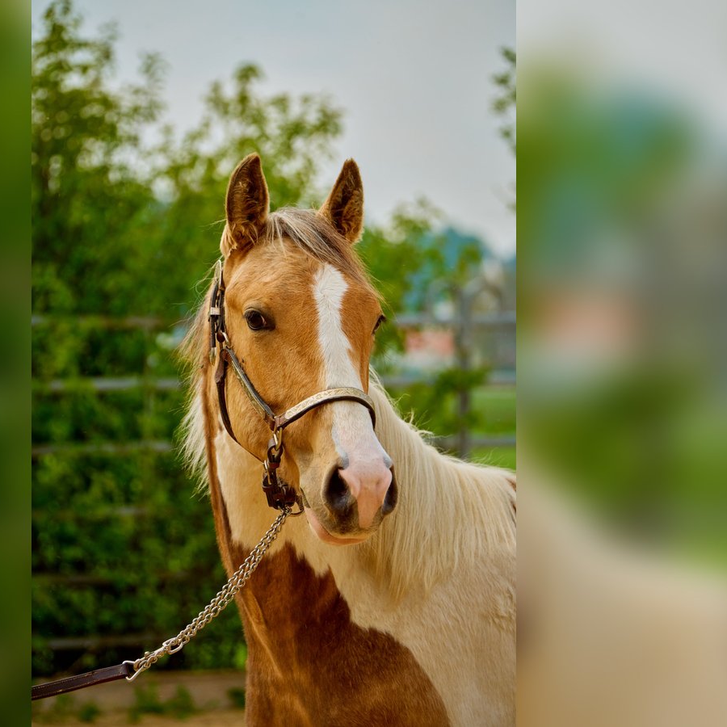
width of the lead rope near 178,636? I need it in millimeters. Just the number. 22
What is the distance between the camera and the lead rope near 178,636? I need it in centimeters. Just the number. 181.6
